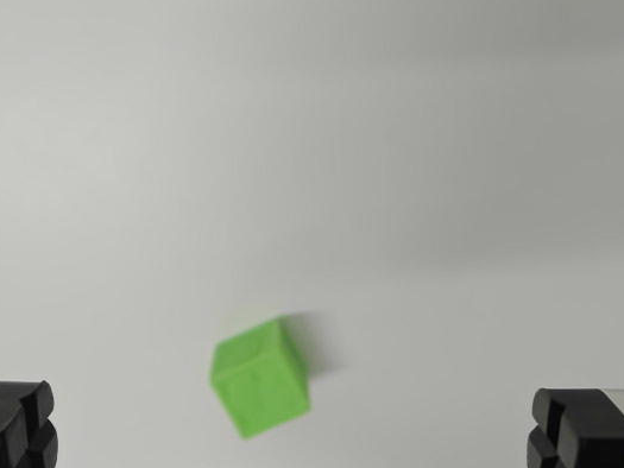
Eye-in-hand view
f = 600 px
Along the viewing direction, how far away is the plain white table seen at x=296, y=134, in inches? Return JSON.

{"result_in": 16.4}

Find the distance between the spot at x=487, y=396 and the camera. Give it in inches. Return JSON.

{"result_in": 18.9}

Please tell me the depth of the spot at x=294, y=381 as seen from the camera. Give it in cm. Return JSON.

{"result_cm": 41.4}

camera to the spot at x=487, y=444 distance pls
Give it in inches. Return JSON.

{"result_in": 19.4}

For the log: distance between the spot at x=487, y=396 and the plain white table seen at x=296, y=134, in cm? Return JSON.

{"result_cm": 25.7}

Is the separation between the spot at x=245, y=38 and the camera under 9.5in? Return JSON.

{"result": false}

